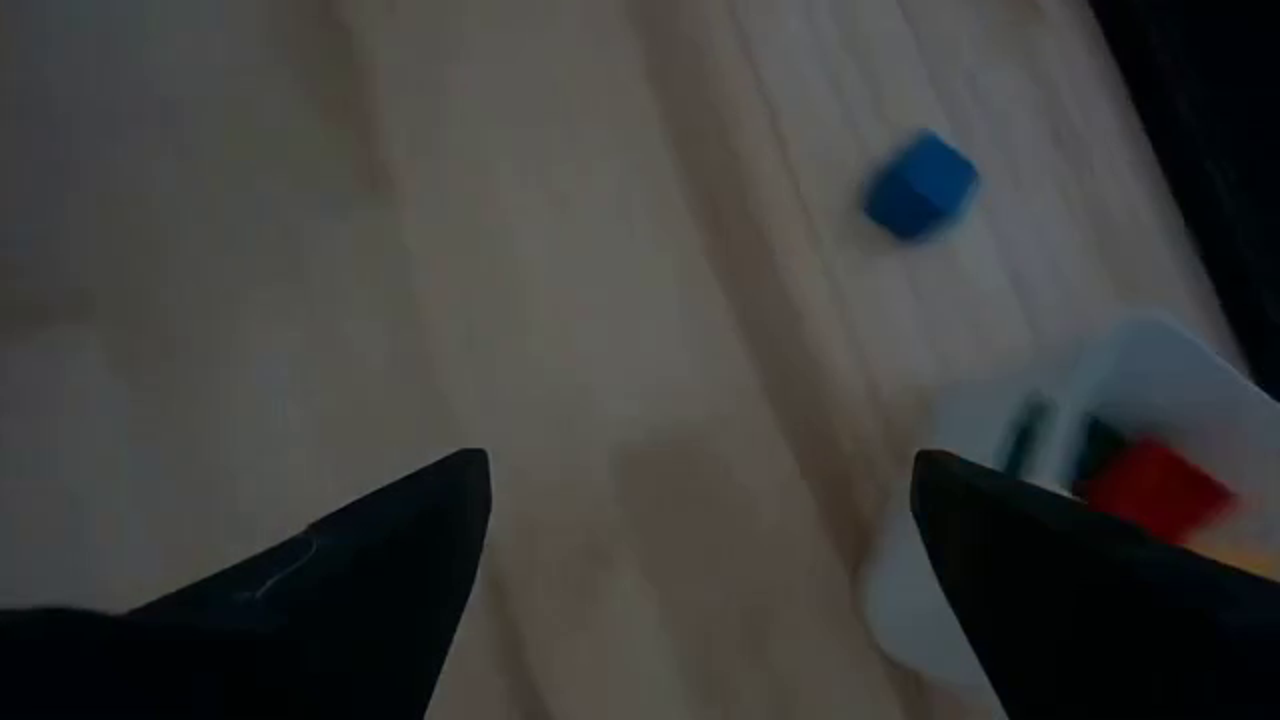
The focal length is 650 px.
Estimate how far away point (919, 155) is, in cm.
26.2
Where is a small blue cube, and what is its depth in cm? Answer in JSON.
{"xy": [923, 187], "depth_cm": 25.9}
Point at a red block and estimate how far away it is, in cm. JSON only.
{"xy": [1149, 489], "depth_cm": 23.8}
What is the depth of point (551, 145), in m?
0.250
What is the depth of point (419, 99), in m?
0.239
